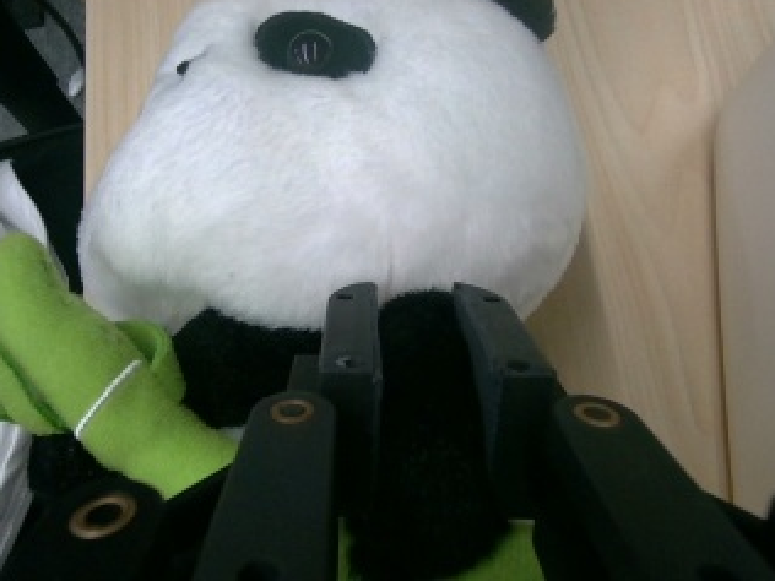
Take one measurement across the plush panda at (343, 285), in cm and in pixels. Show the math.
Actual span ≈ 13.7 cm
Edge pixels: (84, 285), (553, 285)
Span in the image = 553 - 84 = 469 px
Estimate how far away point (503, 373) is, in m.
0.076
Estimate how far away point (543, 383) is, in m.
0.075
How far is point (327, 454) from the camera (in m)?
0.063
